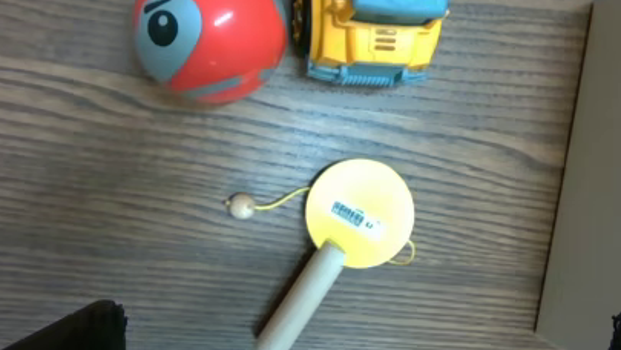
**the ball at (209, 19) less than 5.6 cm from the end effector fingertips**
No

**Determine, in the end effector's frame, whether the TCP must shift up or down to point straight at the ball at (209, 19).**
Up

